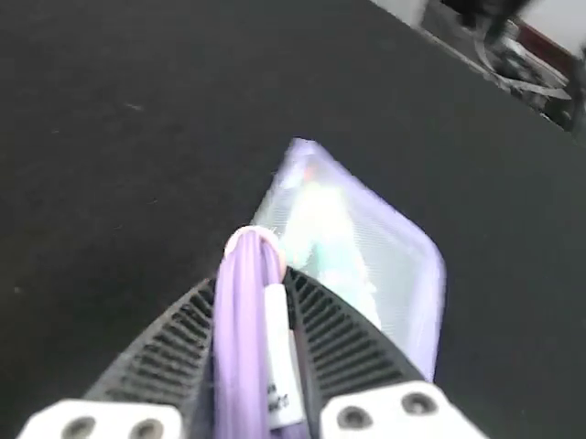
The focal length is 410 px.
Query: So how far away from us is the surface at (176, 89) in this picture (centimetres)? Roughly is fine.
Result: 30cm
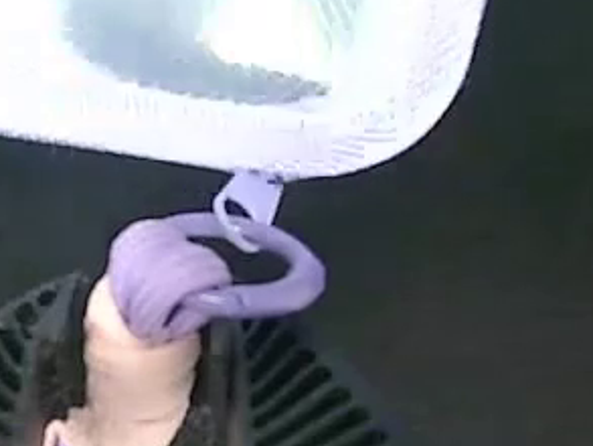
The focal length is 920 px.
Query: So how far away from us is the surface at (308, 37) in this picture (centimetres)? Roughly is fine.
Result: 19cm
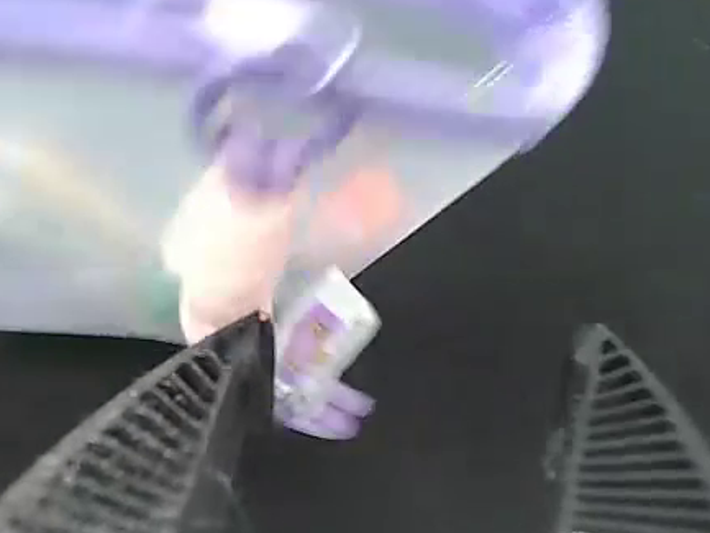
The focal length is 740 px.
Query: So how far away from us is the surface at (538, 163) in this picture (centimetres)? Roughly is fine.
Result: 34cm
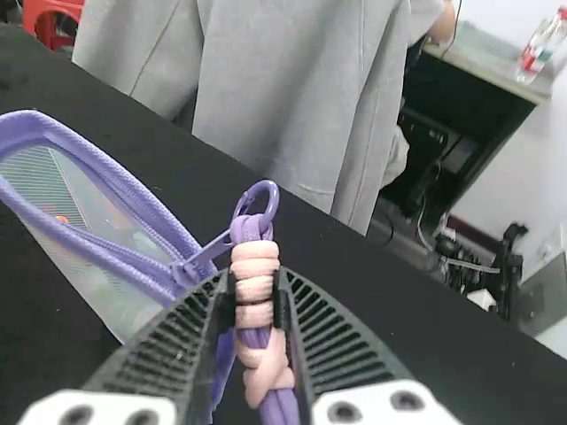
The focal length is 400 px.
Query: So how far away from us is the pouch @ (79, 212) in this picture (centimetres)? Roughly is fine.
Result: 18cm
